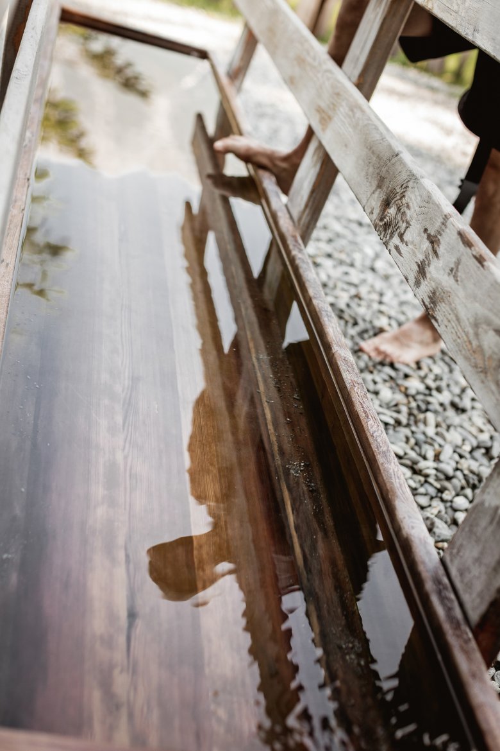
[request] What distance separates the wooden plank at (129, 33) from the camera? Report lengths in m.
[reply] From the viewpoint of this photo, the wooden plank at (129, 33) is 4.26 meters away.
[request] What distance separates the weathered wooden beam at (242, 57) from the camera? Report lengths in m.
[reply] From the viewpoint of this photo, the weathered wooden beam at (242, 57) is 4.14 meters away.
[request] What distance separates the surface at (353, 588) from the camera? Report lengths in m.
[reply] From the viewpoint of this photo, the surface at (353, 588) is 2.04 meters away.
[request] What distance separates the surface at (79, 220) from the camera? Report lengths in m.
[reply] From the viewpoint of this photo, the surface at (79, 220) is 2.70 meters away.
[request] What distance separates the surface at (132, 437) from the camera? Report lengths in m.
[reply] From the viewpoint of this photo, the surface at (132, 437) is 2.14 meters away.
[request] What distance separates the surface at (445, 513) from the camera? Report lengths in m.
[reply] From the viewpoint of this photo, the surface at (445, 513) is 2.44 meters away.
